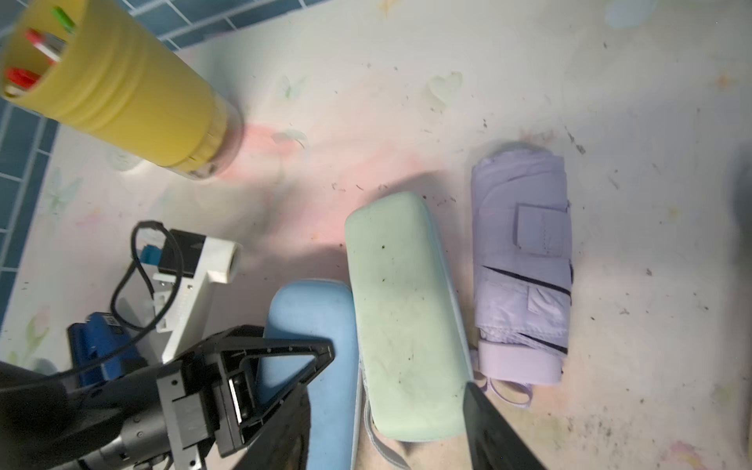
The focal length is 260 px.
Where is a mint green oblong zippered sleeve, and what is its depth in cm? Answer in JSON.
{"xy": [402, 318], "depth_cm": 19.7}
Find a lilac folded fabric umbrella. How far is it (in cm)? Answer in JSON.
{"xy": [523, 269], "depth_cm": 18.7}
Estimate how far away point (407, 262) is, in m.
0.205
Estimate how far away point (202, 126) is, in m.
0.295
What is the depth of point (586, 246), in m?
0.207
